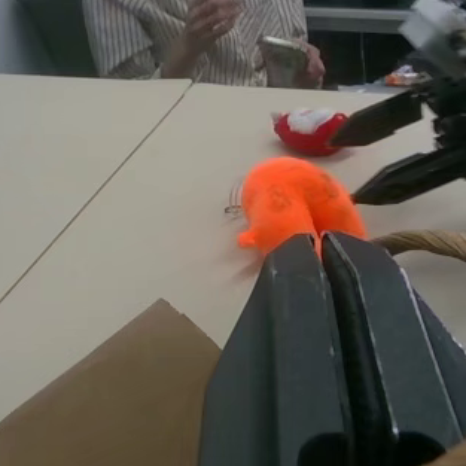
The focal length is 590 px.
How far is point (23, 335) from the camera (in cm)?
38.1
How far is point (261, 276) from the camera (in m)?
0.082
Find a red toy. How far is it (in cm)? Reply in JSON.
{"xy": [305, 130], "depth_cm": 57.0}
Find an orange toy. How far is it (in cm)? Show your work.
Pixel: (289, 197)
Edge pixels: (244, 209), (349, 197)
Span in pixels = √((349 − 244)² + (209 − 197)²) = 106 px
True span ≈ 7.8 cm
Depth = focal length × true span ÷ span in pixels = 590 × 7.8 ÷ 106 = 43.4 cm
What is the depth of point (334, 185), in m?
0.425
